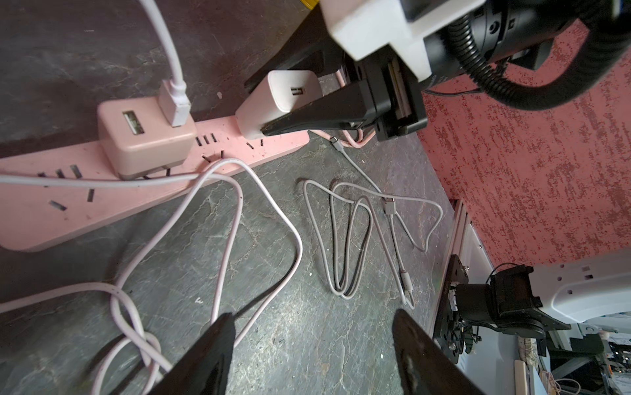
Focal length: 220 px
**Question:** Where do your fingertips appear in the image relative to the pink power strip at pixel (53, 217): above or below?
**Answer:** The fingertips appear below the pink power strip at pixel (53, 217) in the image.

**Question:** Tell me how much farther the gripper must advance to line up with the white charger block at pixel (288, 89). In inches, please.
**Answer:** 4.0 inches ahead.

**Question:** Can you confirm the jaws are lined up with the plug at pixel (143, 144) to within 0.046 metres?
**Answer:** No

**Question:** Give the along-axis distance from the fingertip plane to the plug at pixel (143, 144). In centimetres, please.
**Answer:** Approximately 4.9 centimetres.

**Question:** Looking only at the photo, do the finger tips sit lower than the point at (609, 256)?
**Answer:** Yes.

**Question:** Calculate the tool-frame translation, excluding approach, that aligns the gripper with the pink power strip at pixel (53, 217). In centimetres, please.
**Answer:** You'd move 13.7 centimetres left and 2.6 centimetres up.

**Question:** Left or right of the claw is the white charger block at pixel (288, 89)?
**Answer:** Left!

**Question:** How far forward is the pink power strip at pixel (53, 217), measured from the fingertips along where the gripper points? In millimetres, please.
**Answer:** Around 37 millimetres to go.

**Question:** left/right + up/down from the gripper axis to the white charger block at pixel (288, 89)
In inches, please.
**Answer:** You'd move 0.7 inches left and 3.2 inches up.

